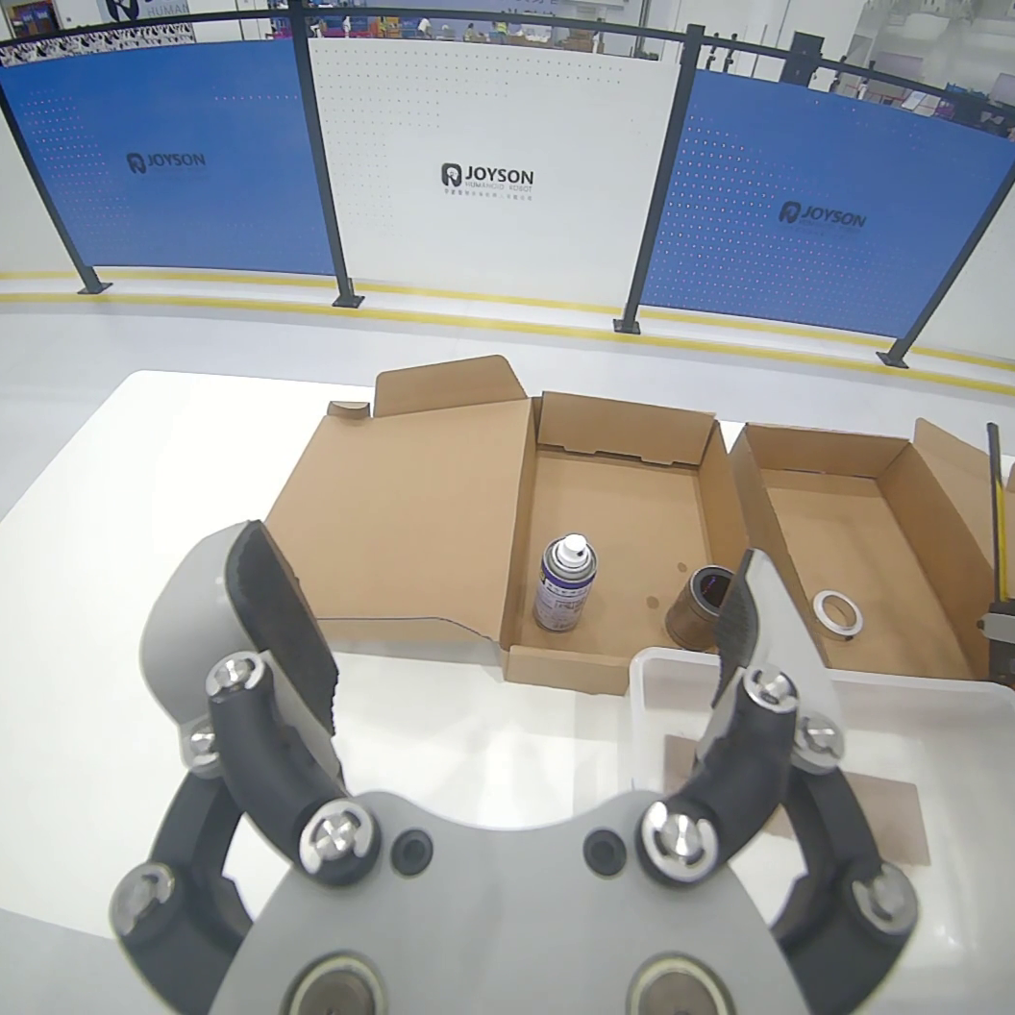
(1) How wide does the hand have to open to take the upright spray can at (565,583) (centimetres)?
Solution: Roughly 4.0 centimetres
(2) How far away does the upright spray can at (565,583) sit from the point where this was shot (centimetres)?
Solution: Roughly 35.7 centimetres
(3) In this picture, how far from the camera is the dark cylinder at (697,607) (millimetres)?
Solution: Roughly 380 millimetres
